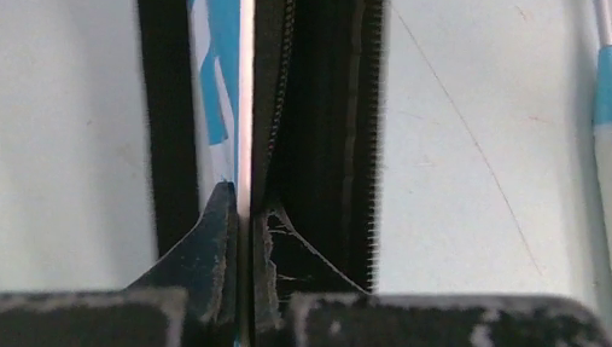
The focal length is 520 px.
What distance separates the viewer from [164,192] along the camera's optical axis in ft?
0.871

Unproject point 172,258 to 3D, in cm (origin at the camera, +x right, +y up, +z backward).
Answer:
(-2.4, -1.5, -9.3)

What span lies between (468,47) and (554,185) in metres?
0.095

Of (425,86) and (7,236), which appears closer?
(7,236)

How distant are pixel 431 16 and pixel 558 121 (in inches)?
3.85

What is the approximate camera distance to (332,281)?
0.277ft

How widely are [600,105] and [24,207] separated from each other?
325mm

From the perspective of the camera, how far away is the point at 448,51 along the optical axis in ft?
0.986

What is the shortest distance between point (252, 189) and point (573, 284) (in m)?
0.275

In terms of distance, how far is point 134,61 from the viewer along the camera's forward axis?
26.1 cm

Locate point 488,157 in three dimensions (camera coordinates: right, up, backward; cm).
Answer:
(10.3, 1.0, -30.7)

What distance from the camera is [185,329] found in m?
0.041

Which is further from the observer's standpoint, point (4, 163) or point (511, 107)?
point (511, 107)

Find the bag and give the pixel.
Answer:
[222,25]

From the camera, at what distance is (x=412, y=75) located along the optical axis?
296 mm

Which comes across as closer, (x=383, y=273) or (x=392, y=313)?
(x=392, y=313)

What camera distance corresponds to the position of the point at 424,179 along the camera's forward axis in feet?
0.978

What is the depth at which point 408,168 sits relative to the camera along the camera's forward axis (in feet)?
0.970
